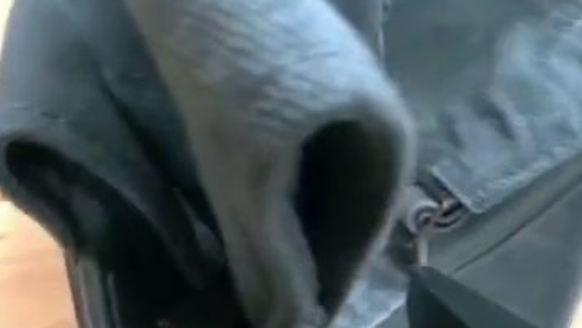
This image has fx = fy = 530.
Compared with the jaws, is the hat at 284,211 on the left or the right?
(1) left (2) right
1
